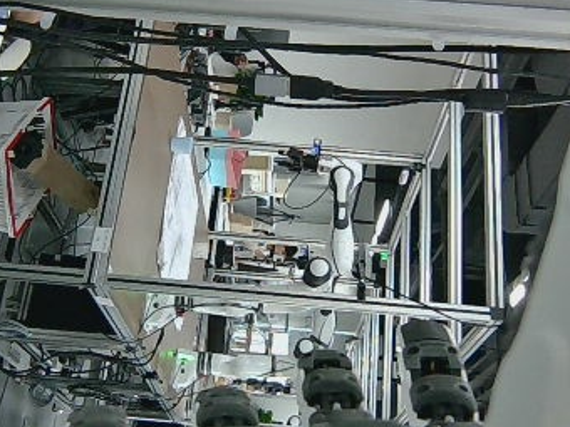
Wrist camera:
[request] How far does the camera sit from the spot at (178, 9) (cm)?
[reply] Relative to the camera, the spot at (178, 9) sits at a depth of 53.2 cm.
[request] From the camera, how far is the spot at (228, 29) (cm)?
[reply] Seen from the camera, the spot at (228, 29) lies at a depth of 54.3 cm.
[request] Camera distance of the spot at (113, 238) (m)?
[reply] In this image, the depth of the spot at (113, 238) is roughly 2.260 m.
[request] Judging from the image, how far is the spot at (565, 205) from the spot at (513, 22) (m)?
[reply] The distance of the spot at (565, 205) from the spot at (513, 22) is about 0.484 m.
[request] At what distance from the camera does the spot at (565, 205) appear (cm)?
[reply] The spot at (565, 205) lies at roughly 8.2 cm from the camera.
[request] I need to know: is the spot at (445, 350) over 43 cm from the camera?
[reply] no
